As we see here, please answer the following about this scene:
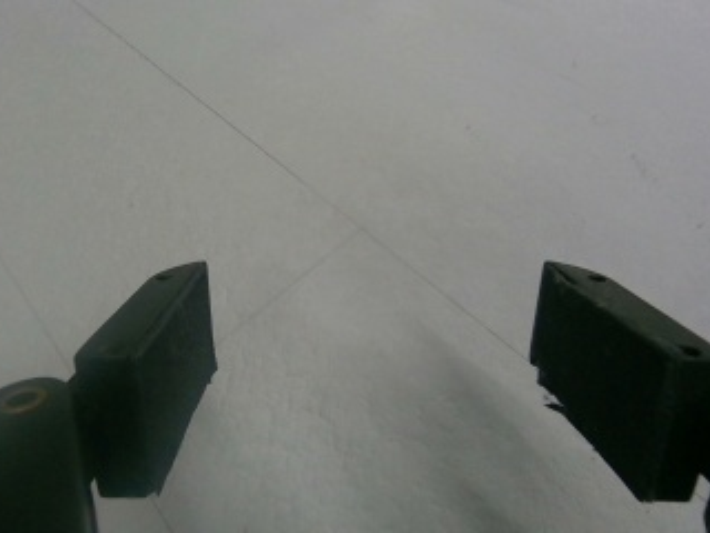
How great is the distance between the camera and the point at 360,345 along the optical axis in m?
0.137

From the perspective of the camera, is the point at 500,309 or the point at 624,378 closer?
the point at 624,378

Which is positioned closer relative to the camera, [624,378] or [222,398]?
[624,378]

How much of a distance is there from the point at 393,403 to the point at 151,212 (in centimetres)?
10.5

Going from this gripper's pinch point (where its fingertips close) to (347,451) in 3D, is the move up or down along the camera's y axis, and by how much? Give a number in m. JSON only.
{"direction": "down", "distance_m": 0.040}

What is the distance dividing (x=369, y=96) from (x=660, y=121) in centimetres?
10.9

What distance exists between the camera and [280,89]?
7.81 inches

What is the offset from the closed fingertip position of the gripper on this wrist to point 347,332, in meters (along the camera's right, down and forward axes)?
(-0.005, 0.012, 0.027)

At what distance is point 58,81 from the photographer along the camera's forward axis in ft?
0.677

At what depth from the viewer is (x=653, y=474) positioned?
7.2 cm

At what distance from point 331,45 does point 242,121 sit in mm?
59

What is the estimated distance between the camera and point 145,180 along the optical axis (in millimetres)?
173

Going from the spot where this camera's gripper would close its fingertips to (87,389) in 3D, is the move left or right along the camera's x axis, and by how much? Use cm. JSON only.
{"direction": "left", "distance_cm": 3.9}

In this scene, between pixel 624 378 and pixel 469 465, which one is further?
pixel 469 465

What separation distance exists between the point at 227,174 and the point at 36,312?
0.077 metres

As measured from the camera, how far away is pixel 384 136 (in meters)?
0.182

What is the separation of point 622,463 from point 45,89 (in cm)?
24.2

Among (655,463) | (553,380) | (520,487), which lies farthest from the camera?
(520,487)

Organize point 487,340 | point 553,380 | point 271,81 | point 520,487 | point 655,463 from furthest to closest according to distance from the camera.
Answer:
point 271,81, point 487,340, point 520,487, point 553,380, point 655,463

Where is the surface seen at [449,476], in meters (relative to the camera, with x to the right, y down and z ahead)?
(0.023, 0.051, 0.118)

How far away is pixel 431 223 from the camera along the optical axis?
0.160m

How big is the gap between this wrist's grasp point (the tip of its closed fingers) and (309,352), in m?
0.034

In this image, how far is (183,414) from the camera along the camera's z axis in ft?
0.262

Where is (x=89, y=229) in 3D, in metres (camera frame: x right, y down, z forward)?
(-0.091, -0.013, 0.161)

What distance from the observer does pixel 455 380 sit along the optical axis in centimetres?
13.1

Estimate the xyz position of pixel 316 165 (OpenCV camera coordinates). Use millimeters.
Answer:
(-14, -37, 175)

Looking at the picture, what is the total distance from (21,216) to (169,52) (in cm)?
10.1
